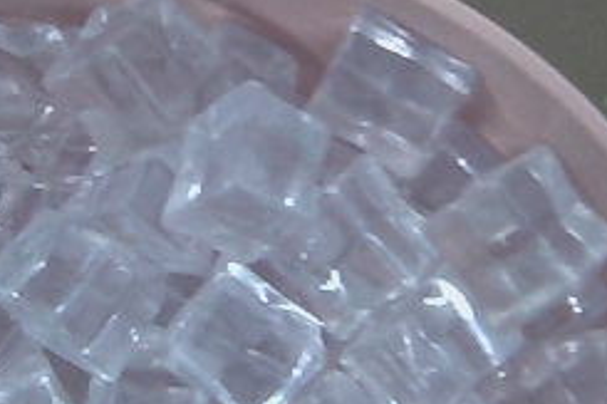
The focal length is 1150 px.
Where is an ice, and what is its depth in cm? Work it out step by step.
Pixel: (244, 343)
Edges: (192, 298), (299, 390)
Span in pixels = sqrt((299 - 192)**2 + (390 - 298)**2) = 141 px
True span ~ 2.7 cm
Distance from the camera = focal length * true span / span in pixels = 1150 * 2.7 / 141 = 22.0 cm
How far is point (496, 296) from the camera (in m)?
0.207
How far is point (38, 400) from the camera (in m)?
0.229
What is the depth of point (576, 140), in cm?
19.1
